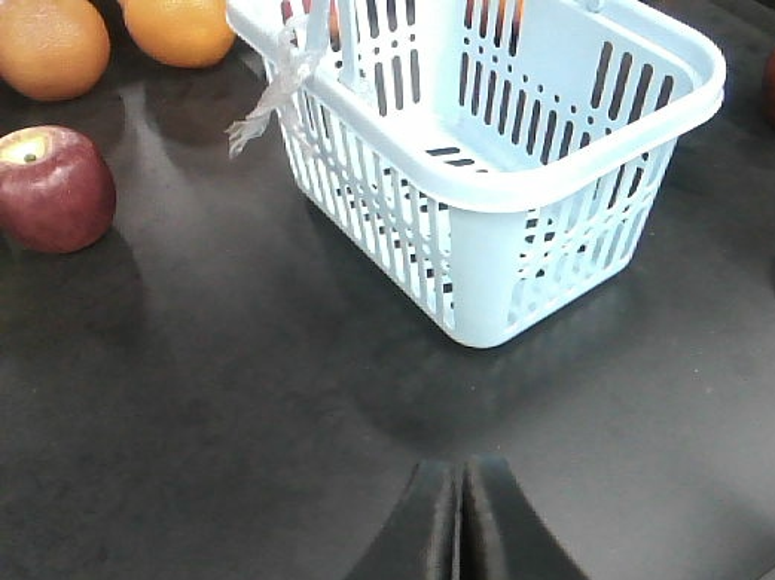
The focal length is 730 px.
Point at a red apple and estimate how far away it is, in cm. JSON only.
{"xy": [57, 186], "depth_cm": 46.7}
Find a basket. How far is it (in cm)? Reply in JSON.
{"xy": [484, 142], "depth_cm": 58.3}
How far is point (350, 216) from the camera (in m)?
0.48
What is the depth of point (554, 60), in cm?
49.3
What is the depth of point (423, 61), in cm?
57.1
